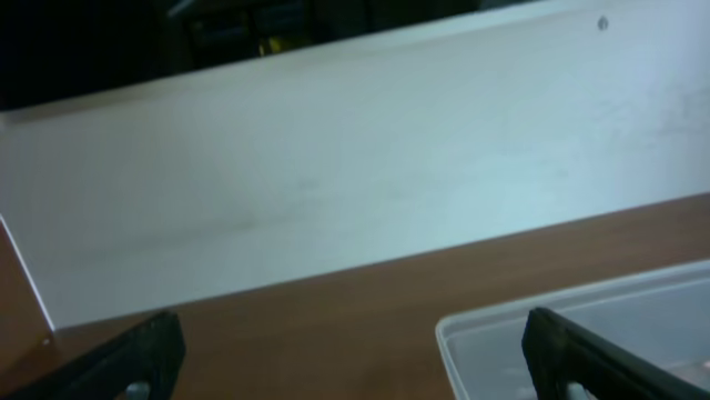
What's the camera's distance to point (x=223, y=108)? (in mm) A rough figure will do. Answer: 581mm
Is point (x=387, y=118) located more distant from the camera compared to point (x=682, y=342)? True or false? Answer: true
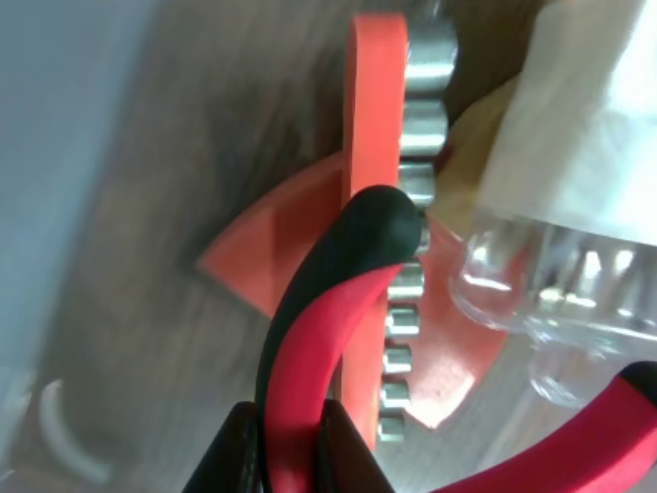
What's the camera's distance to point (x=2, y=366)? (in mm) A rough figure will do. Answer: 145mm
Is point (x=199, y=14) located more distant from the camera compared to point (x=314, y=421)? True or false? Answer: true
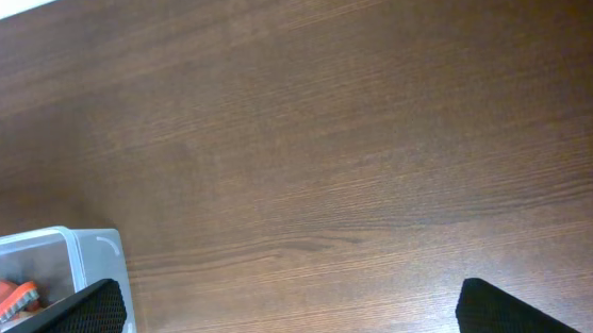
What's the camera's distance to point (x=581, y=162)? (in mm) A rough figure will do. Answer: 385mm
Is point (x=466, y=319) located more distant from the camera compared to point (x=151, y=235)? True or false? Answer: false
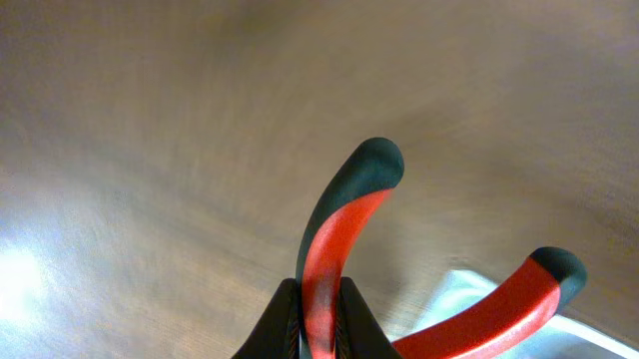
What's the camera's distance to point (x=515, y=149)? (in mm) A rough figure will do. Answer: 231mm
